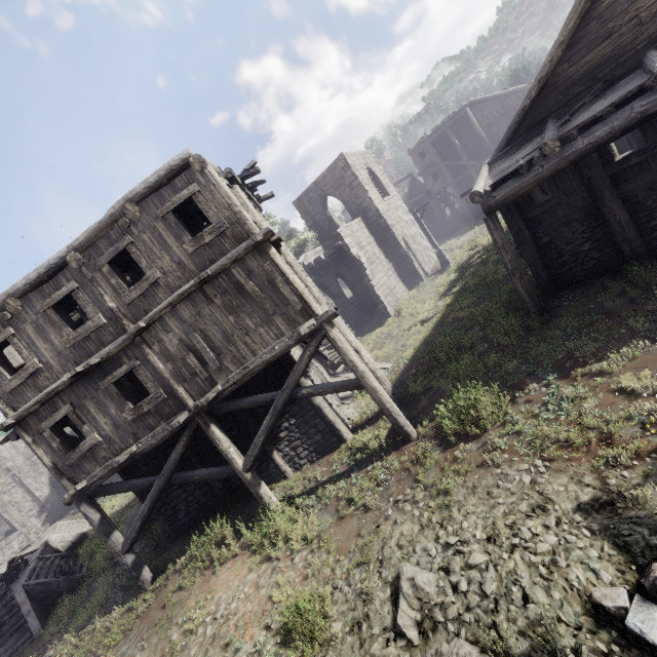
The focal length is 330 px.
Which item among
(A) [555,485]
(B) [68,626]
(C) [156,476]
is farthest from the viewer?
(B) [68,626]

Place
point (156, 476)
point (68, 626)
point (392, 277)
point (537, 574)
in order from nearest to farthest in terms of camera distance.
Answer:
point (537, 574) → point (156, 476) → point (68, 626) → point (392, 277)

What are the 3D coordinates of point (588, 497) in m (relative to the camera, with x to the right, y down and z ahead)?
(4.30, 2.79, 5.42)

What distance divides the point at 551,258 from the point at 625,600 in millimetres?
10963

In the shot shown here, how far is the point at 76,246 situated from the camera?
9.12m

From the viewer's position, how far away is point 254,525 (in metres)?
9.75

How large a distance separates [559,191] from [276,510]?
13499mm

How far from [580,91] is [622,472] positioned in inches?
414

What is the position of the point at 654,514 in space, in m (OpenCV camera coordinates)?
(4.65, 2.66, 4.69)

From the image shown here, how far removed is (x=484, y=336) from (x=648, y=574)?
9389 mm

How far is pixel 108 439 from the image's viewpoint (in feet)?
32.2

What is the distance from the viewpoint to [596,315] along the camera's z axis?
9.48 m

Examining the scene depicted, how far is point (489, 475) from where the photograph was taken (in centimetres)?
700

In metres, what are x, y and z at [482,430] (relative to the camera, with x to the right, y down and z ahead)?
(3.76, 2.49, 8.00)

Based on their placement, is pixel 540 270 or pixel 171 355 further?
pixel 540 270

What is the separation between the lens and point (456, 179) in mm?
35562

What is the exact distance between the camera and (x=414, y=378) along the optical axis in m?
13.1

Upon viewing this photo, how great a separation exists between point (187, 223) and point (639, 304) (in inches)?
535

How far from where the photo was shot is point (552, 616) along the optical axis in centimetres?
446

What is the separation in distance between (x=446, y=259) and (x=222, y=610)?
24.6 m

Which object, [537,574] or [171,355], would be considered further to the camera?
[171,355]

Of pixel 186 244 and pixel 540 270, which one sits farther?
pixel 540 270

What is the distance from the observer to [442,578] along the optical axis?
577 cm
